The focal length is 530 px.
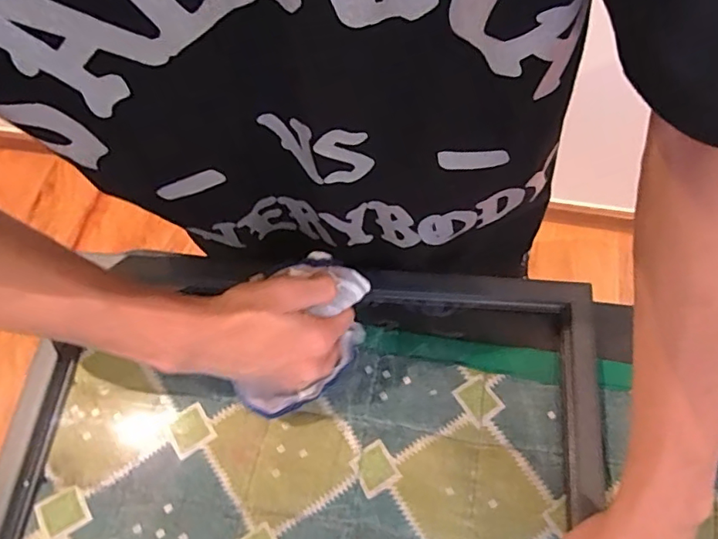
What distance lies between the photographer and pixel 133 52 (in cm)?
24.7

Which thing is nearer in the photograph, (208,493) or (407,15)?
(407,15)

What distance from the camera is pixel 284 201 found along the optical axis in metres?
0.41

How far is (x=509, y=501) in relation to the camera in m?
0.39

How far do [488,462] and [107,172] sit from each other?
330 mm

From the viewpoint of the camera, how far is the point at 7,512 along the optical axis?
432 millimetres

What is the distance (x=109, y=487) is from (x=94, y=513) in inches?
0.75

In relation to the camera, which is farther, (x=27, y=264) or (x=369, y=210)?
(x=369, y=210)

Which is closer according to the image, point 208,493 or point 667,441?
point 667,441

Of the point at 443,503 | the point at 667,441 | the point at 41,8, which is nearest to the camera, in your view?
the point at 41,8

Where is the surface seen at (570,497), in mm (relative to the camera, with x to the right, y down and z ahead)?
(164, 177, 387)

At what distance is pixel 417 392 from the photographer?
435mm

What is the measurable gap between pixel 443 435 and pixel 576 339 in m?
0.14

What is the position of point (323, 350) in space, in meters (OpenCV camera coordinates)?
(-0.023, 0.057, 0.375)

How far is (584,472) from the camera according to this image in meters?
0.39

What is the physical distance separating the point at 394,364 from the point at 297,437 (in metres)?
0.10

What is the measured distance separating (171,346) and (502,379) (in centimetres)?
25.3

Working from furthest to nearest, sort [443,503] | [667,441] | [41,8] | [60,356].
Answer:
[60,356] → [443,503] → [667,441] → [41,8]

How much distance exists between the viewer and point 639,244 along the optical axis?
256 mm

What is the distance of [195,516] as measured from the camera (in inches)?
16.62

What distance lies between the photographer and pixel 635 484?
273 millimetres

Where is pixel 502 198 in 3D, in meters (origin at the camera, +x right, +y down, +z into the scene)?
(0.107, -0.051, 0.376)

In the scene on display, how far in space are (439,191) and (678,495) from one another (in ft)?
0.73
